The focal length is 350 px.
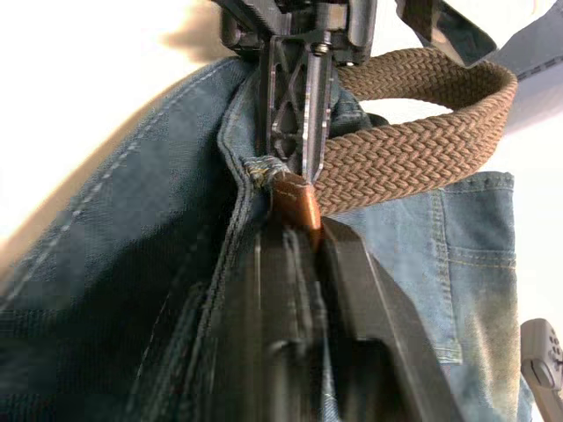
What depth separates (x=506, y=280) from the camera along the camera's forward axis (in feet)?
0.860

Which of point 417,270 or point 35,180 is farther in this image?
point 417,270

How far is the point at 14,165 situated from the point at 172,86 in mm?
69

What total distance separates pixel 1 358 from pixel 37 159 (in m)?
0.052

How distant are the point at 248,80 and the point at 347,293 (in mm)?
111

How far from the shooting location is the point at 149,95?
0.131 metres

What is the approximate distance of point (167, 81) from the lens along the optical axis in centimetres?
14.1

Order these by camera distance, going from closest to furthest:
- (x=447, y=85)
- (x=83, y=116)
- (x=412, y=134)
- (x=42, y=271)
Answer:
(x=42, y=271) → (x=83, y=116) → (x=412, y=134) → (x=447, y=85)

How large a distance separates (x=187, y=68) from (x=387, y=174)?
0.098m

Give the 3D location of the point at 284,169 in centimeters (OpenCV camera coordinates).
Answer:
(0.0, -1.2, 10.5)

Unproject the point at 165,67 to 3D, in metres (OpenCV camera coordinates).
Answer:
(-0.049, -0.058, 0.143)

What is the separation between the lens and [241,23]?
12.8 centimetres

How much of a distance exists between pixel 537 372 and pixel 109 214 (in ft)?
1.619

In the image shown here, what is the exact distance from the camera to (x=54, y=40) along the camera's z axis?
0.366 ft

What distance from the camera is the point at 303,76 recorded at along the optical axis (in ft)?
0.427

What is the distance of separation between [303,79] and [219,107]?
0.035 meters

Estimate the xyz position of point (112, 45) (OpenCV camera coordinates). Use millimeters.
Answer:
(-64, -60, 127)

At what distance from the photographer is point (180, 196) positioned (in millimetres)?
115

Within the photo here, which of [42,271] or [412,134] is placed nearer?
[42,271]

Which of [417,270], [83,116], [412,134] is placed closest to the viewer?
[83,116]

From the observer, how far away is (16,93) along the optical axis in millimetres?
98

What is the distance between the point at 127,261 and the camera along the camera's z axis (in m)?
0.097
